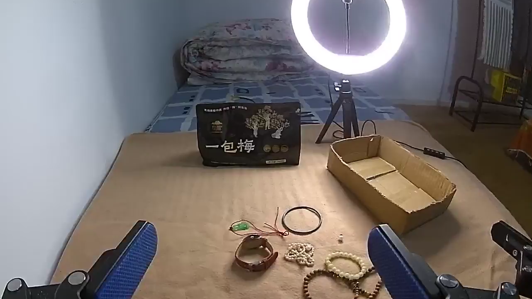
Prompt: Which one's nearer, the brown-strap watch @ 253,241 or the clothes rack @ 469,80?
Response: The brown-strap watch

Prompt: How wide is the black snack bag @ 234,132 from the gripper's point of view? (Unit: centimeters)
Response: 14.0 centimeters

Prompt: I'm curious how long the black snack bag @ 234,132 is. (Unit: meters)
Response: 0.230 meters

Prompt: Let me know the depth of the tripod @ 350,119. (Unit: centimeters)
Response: 57.6 centimeters

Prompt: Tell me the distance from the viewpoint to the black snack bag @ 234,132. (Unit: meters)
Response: 0.567 meters

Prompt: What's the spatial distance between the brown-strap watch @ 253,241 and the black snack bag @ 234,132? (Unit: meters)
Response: 0.266 meters

